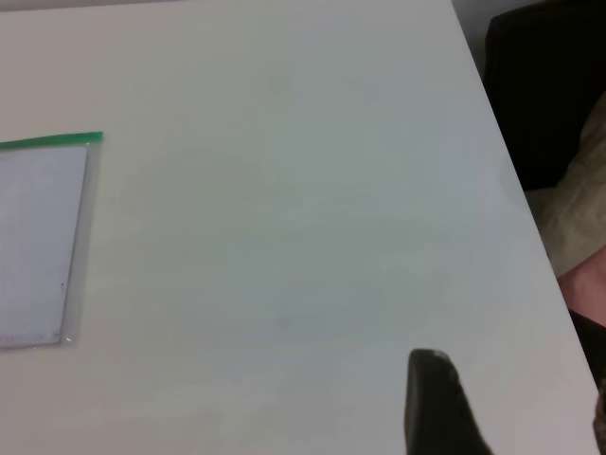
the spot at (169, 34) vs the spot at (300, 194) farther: the spot at (169, 34)
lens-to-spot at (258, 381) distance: 0.48 meters
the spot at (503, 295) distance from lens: 0.52 meters
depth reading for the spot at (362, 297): 0.52 meters
